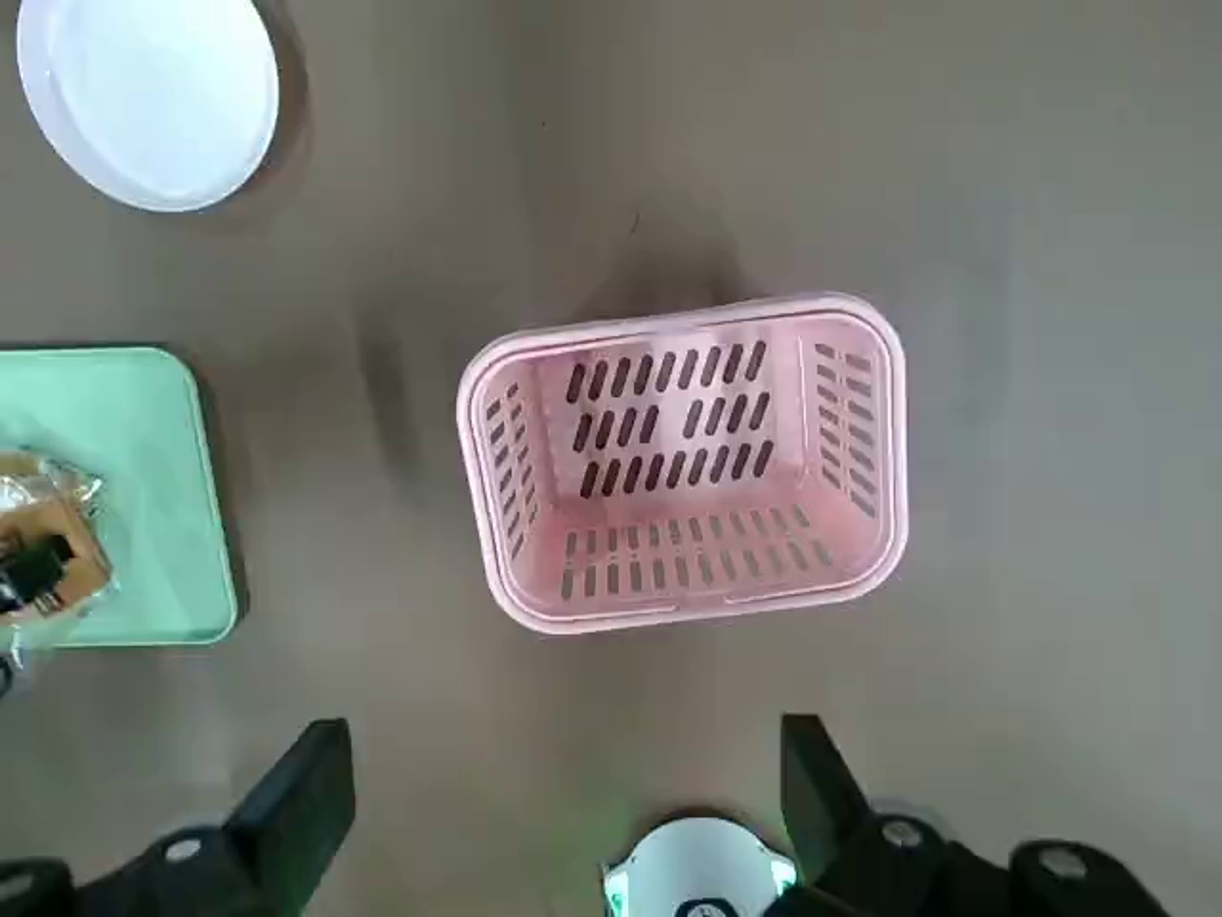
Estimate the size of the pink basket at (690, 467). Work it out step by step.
True span ≈ 27.2 cm
Edge pixels: (472, 491), (904, 438)
Span in pixels = √((904 - 472)² + (491 - 438)²) = 435 px
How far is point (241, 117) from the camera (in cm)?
54.6
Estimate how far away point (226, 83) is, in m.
0.540
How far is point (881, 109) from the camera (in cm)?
54.1
